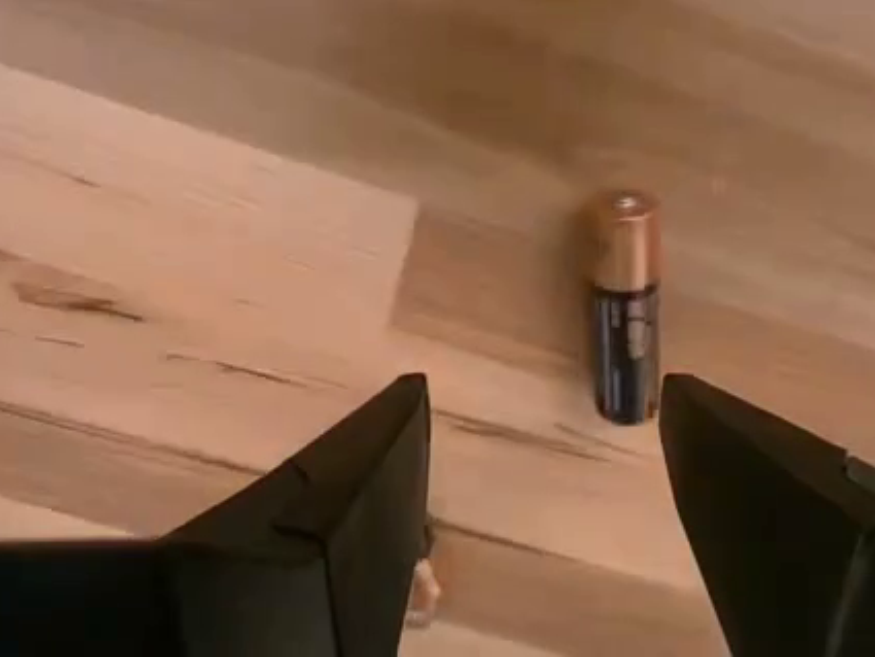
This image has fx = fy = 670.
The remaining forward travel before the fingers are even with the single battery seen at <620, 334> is 3 cm.
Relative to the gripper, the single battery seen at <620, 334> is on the right.
